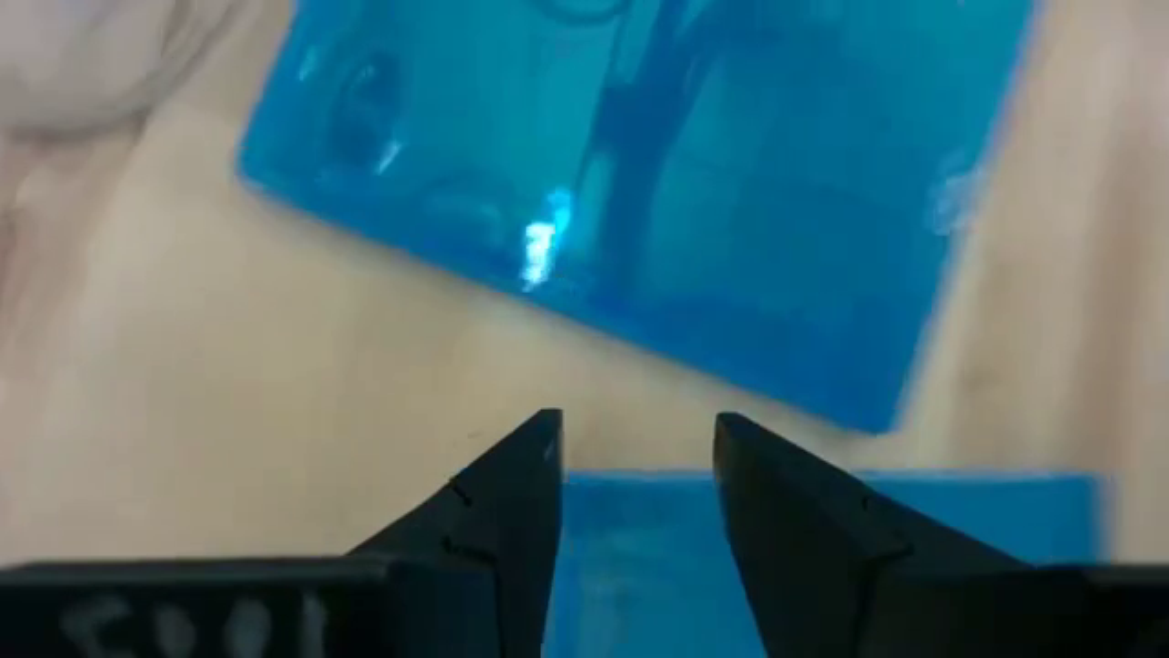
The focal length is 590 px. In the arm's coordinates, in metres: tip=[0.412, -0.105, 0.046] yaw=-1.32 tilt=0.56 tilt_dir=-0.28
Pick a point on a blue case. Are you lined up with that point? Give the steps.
Blue case: at (684, 165)
Spot straight below the gripper: (582, 430)
Error right in the image ≈ 0.027 m
Error up in the image ≈ 0.069 m
Image right, in the arm's axes = (cos(yaw), sin(yaw)) = (cos(-1.32), sin(-1.32)) = (0.248, -0.969)
Image up, in the arm's axes = (-sin(yaw), cos(yaw)) = (0.969, 0.248)
Move = error right × image right + error up × image up = 0.027 × (0.248, -0.969) + 0.069 × (0.969, 0.248) = (0.074, -0.009) m
Target = tip + move = (0.412, -0.105) + (0.074, -0.009) = (0.486, -0.114) m
Distance to move = √(0.074² + (-0.009)²) = 0.075 m
Lined up (within 0.02 m)? 0.075 ≥ 0.02, so no
